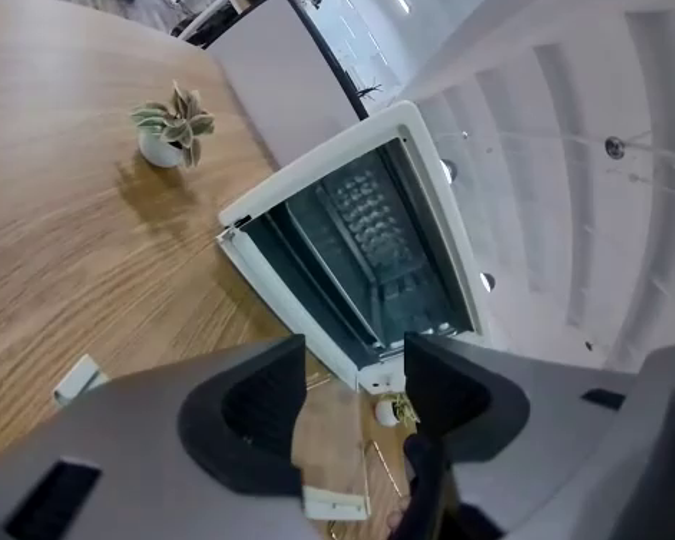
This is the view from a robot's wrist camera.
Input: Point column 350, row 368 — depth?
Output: 36.5 cm
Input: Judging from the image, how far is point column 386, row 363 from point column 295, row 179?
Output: 32.5 cm
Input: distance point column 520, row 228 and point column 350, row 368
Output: 511.5 cm
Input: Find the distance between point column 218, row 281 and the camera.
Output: 23.5 cm
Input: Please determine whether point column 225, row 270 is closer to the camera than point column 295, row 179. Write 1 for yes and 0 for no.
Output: 0
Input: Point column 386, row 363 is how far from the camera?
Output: 36.4 cm
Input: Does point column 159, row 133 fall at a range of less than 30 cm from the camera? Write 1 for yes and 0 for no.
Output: 1
